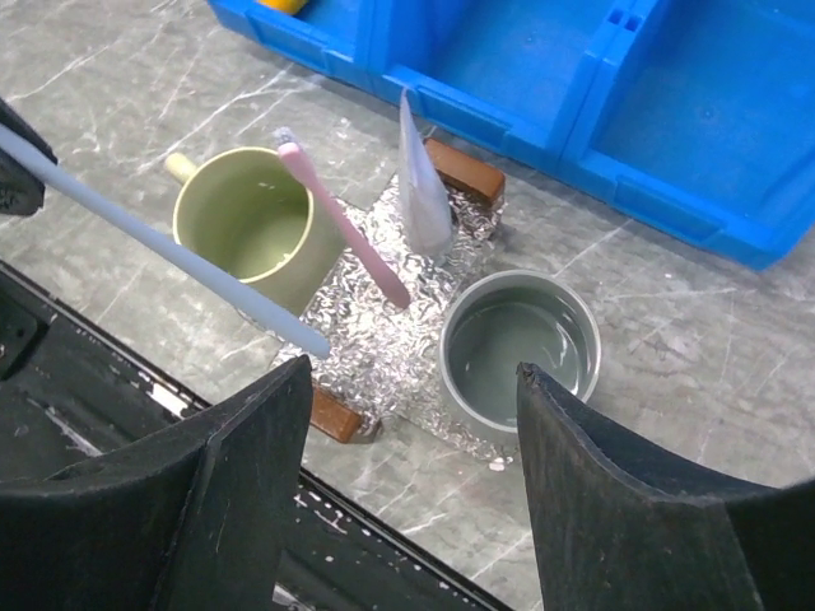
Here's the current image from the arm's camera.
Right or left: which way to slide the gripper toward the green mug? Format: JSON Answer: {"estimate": "left"}
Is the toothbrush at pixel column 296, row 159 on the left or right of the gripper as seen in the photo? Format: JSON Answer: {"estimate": "left"}
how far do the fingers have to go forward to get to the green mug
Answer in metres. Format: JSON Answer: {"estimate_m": 0.233}
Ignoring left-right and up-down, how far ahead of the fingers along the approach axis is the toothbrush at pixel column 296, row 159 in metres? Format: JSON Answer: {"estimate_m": 0.116}
